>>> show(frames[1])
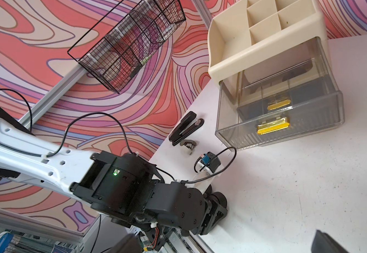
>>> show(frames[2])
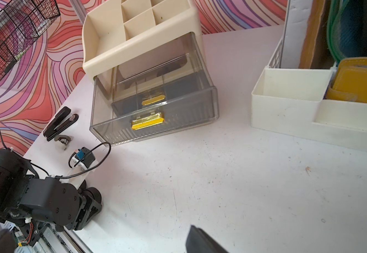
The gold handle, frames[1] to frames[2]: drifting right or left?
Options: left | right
left
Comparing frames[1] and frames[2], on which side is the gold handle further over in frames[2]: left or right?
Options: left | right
left
